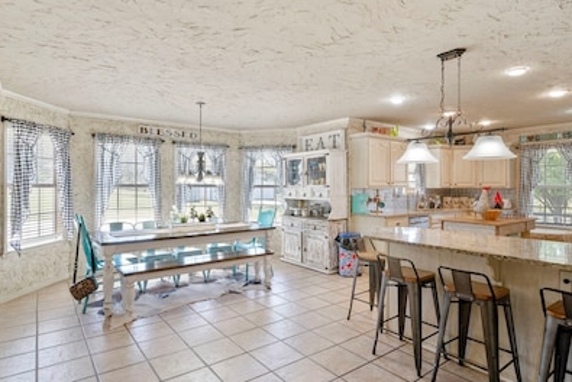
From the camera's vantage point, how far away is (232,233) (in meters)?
4.61

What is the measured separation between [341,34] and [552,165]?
5518mm

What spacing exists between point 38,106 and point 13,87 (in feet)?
2.16

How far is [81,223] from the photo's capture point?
157 inches

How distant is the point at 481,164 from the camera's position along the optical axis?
21.6ft

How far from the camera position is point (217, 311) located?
3961mm

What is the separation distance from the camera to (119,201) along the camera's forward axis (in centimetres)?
579

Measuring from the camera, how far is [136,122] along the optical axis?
5.85m

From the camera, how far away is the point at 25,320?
3640mm

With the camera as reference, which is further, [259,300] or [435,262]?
[259,300]

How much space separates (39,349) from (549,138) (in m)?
7.75

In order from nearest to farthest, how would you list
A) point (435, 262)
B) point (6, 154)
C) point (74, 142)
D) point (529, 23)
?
1. point (529, 23)
2. point (435, 262)
3. point (6, 154)
4. point (74, 142)

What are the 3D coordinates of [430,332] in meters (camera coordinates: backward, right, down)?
(-2.99, 1.23, 1.20)

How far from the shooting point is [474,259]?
8.88 ft

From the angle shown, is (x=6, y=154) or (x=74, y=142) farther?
(x=74, y=142)

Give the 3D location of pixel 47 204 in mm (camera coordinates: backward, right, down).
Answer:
(-4950, -3379, 197)

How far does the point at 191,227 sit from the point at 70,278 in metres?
2.12

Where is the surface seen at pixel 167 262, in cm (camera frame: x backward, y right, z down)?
(-430, -146, 88)

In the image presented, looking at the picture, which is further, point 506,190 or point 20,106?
point 506,190

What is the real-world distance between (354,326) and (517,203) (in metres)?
4.75

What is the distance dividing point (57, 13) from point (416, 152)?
3282 millimetres

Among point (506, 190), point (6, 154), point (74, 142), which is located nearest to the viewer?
point (6, 154)

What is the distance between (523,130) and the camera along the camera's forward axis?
6.43m
